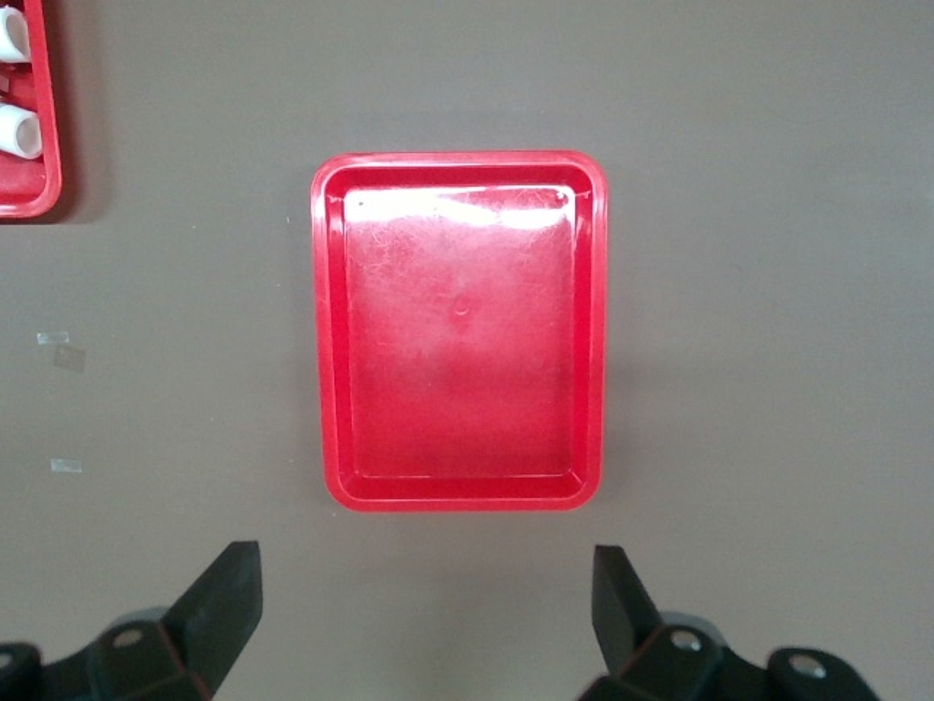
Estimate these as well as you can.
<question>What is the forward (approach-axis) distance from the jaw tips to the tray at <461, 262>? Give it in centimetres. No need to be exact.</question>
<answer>39 centimeters.</answer>
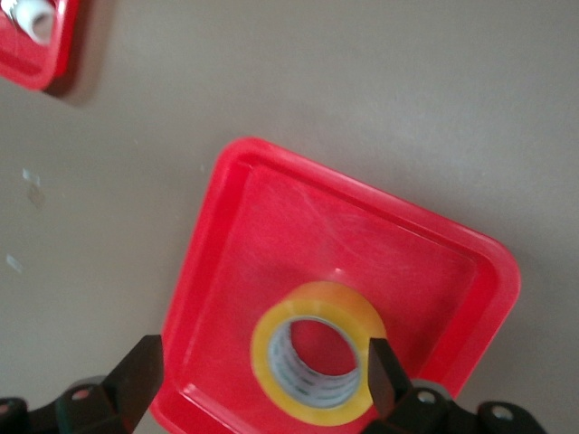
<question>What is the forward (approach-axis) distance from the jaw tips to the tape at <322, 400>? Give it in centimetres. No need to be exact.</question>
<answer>12 centimeters.</answer>
